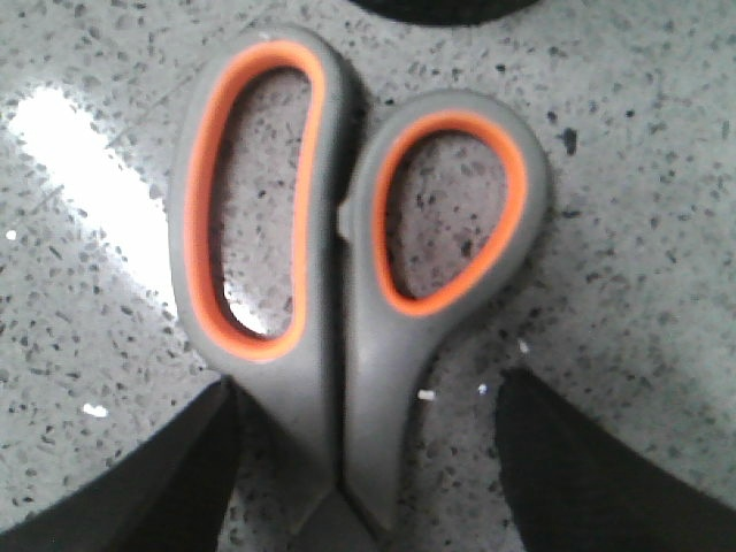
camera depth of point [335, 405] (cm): 11.8
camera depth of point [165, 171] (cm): 12.5
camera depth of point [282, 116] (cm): 12.5
